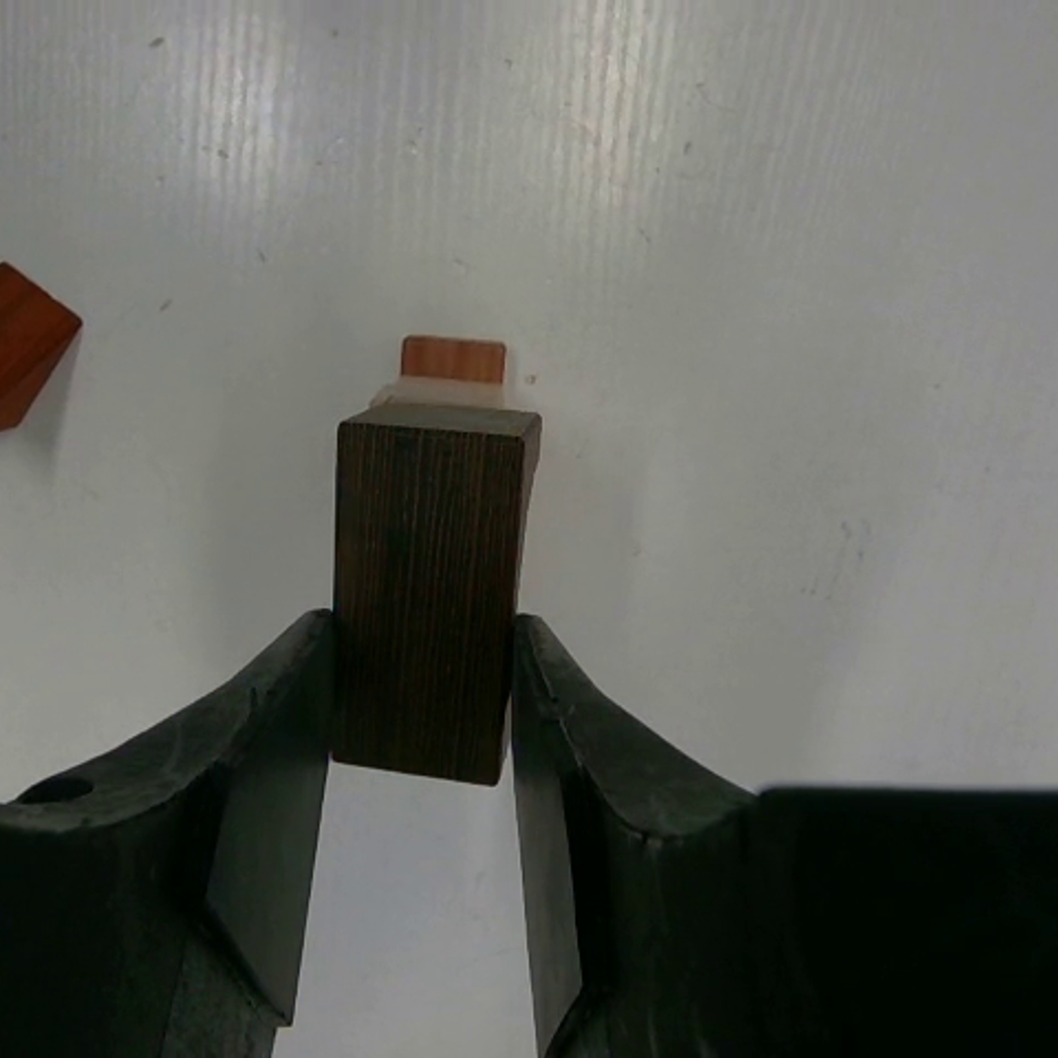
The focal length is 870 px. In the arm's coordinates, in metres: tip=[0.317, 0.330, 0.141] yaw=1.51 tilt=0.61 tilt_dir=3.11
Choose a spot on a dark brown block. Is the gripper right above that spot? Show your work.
Dark brown block: pixel (433, 479)
Going straight down, the gripper lands at: (423, 631)
Gap right in the image ≈ 0.001 m
Gap up in the image ≈ 0.028 m
Image right, in the arm's axes = (cos(yaw), sin(yaw)) = (cos(1.51), sin(1.51)) = (0.061, 0.998)
Image up, in the arm's axes = (-sin(yaw), cos(yaw)) = (-0.998, 0.061)
Move = gap right * image right + gap up * image up = 0.001 * (0.061, 0.998) + 0.028 * (-0.998, 0.061) = (-0.028, 0.003) m
Target = tip + move = (0.317, 0.330) + (-0.028, 0.003) = (0.289, 0.333) m
Length of the move = sqrt((-0.028)^2 + 0.003^2) = 0.028 m
Lined up (within 0.02 m)? 0.028 >= 0.02, so no
